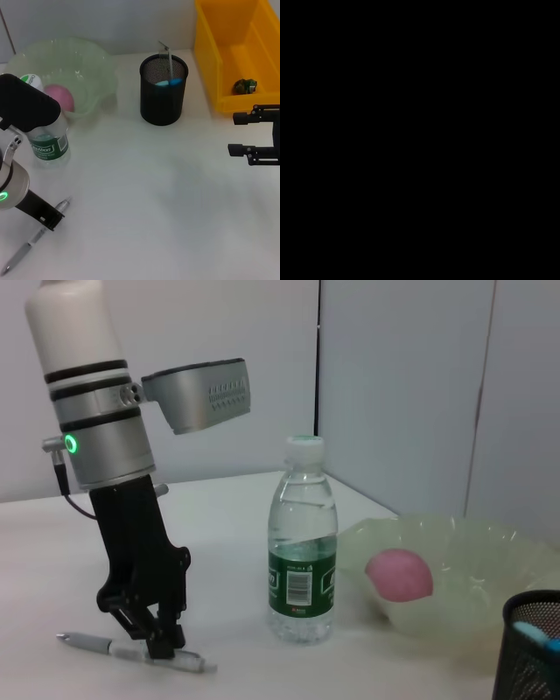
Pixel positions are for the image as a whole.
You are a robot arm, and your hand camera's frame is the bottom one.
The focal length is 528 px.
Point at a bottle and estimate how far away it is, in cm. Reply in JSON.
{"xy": [302, 560], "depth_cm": 43.9}
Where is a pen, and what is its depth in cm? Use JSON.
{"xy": [89, 641], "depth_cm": 45.9}
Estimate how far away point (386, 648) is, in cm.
46.9
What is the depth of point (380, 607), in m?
0.486
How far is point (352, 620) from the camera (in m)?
0.510
